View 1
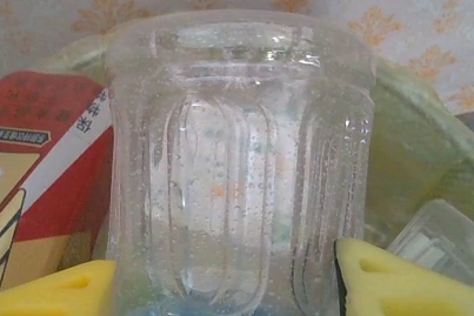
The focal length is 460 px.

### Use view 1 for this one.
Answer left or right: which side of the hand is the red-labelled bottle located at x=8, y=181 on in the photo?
left

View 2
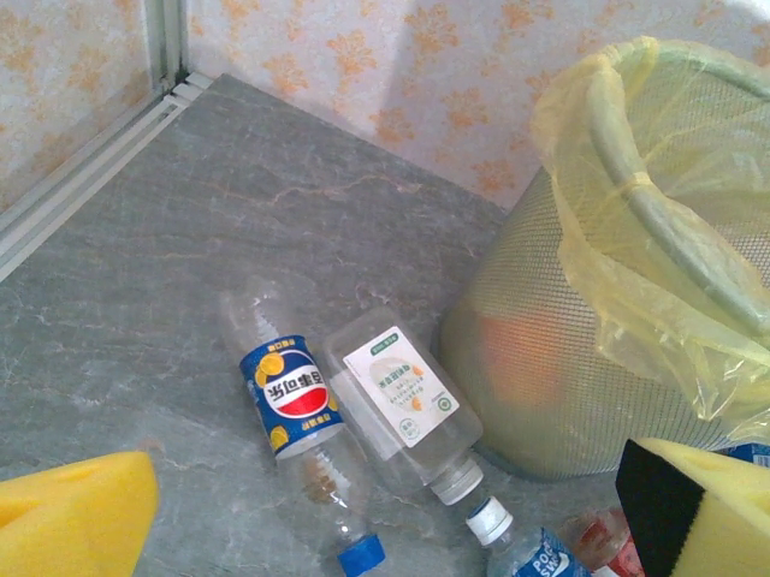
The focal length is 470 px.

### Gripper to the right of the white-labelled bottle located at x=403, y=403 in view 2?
no

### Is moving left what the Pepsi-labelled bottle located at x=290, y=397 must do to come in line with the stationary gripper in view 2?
no

